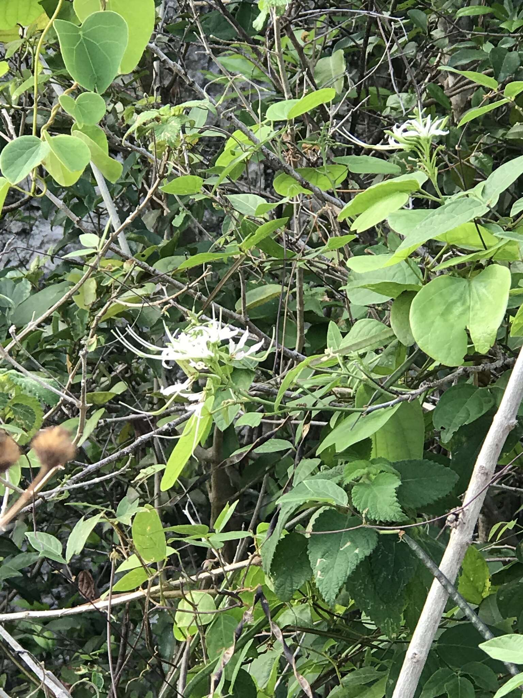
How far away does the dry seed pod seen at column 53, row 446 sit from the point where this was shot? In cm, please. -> 51.8 cm
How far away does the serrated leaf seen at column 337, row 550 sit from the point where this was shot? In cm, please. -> 72.0 cm
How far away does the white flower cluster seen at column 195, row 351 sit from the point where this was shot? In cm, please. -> 72.3 cm
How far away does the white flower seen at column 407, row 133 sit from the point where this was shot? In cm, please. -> 76.5 cm
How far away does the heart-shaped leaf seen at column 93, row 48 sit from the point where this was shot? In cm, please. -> 65.6 cm
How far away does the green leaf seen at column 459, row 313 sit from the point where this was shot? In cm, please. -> 67.1 cm
